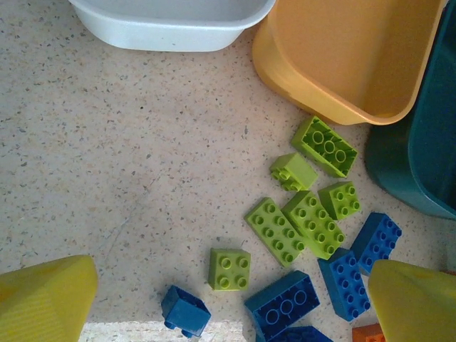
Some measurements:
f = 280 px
Q: If a reach ended at the blue lego @ [184, 311] instead of the small blue brick @ [340, 273], which way must the arm go to fix it, left or right?
A: right
Q: In a mirror-image copy of this photo, is the lime brick @ [230, 263] to the right or left of the small blue brick @ [340, 273]?
A: right
